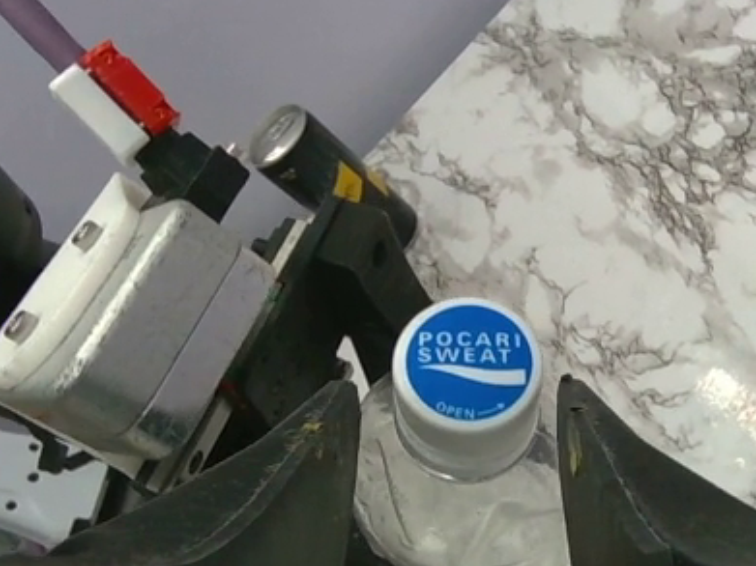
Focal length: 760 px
I'm curious how wide the white cap at (466, 364) is. Use cm. No need to be exact. Tell me briefly.
Probably around 3 centimetres.
please estimate depth for the white cap at (466, 364)
Use cm. No need to be exact. Tell me briefly.
Around 15 centimetres.
